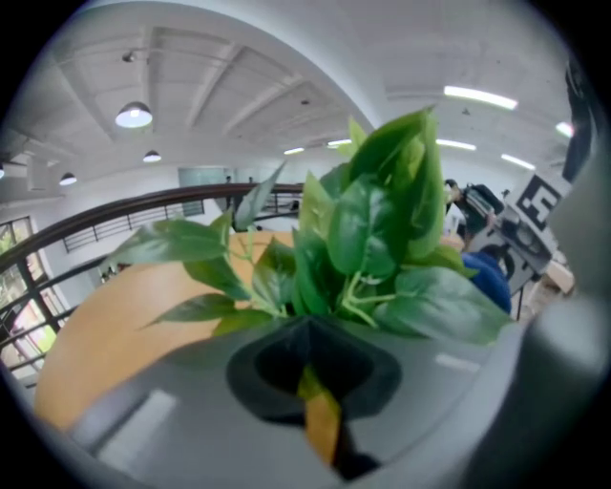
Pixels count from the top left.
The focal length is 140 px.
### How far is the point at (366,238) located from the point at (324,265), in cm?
About 4.0 centimeters, straight-line.

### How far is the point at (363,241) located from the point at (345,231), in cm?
About 1.5 centimeters, straight-line.

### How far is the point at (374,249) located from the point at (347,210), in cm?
About 3.6 centimeters, straight-line.

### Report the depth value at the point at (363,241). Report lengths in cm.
That's 10.3 centimeters.

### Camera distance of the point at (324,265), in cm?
That's 11.8 centimeters.

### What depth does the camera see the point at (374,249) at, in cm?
I'd estimate 10.3 centimeters.

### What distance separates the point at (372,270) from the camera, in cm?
It's about 10.4 centimeters away.

